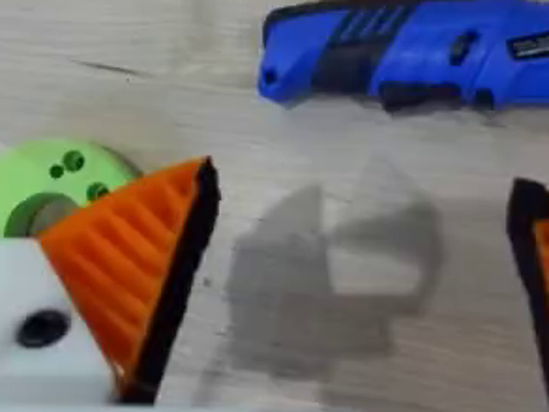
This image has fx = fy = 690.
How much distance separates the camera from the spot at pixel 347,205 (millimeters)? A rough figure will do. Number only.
318
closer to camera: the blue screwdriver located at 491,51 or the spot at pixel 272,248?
blue screwdriver located at 491,51
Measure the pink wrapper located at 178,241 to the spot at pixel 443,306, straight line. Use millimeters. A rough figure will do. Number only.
Pink wrapper not found
